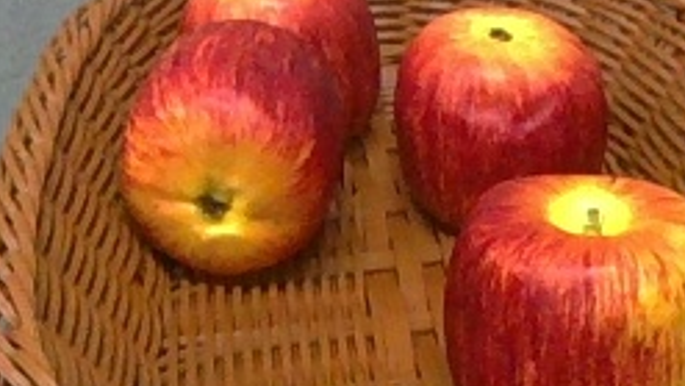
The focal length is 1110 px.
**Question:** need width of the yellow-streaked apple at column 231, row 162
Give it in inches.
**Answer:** 2.4 inches, roughly.

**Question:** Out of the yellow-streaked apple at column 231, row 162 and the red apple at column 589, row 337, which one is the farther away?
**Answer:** the yellow-streaked apple

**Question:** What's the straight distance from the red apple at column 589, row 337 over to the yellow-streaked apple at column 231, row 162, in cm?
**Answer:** I get 11.5 centimetres.

